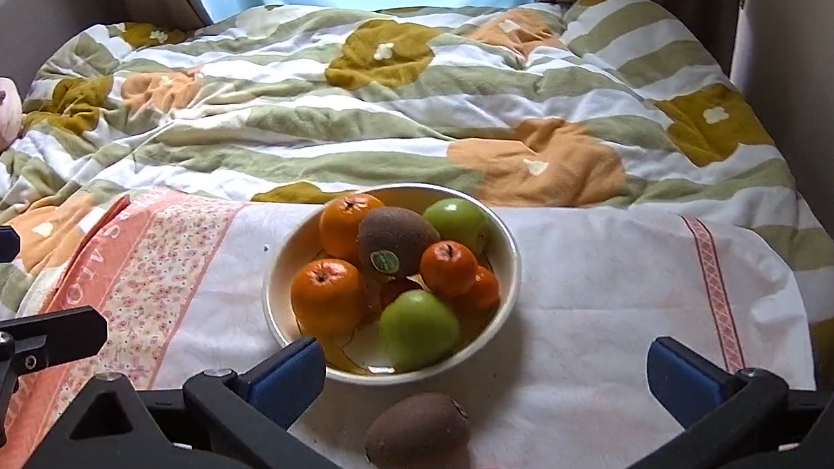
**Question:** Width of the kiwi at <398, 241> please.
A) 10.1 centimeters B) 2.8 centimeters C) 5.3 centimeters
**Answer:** C

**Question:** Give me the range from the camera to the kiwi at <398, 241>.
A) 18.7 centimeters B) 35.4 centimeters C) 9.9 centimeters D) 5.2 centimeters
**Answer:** B

